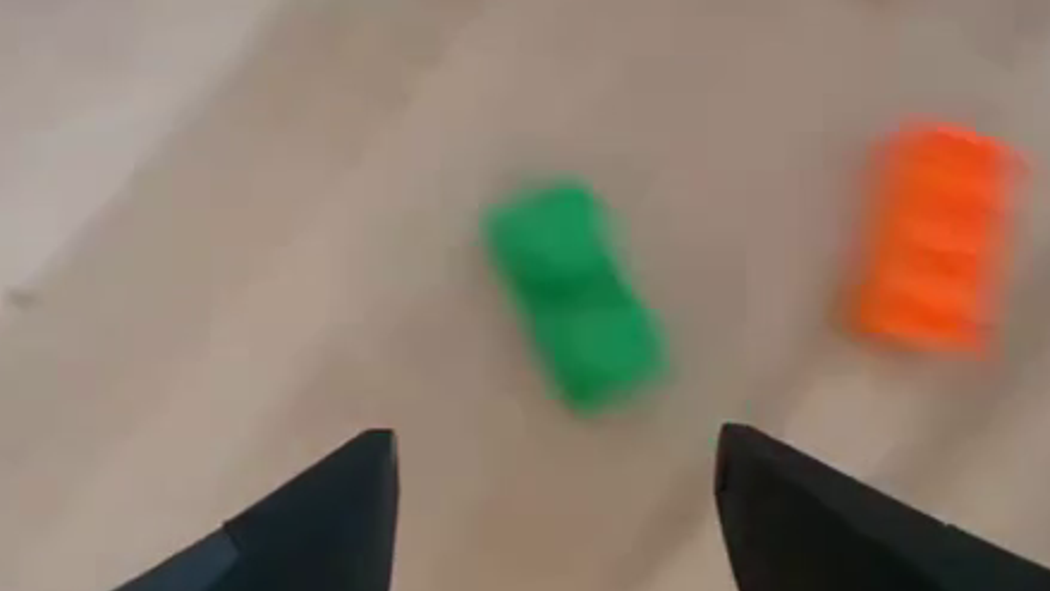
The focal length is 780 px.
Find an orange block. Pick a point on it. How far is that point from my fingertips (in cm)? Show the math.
Where the fingertips would meet: at (556, 476), depth ≈ 11.0 cm
Orange block: at (938, 235), depth ≈ 22.1 cm
Forward = object depth − fingertip depth = 22.1 − 11.0 = 11.1 cm
Right of the fingertips ≈ 12.0 cm
Down from the fingertips ≈ -4.9 cm
Total distance = √(forward² + right² + down²) = √(11.1² + 12.0² + (-4.9)²) = 17.1 cm
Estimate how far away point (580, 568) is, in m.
0.232
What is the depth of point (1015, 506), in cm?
24.3
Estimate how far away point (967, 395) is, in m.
0.243
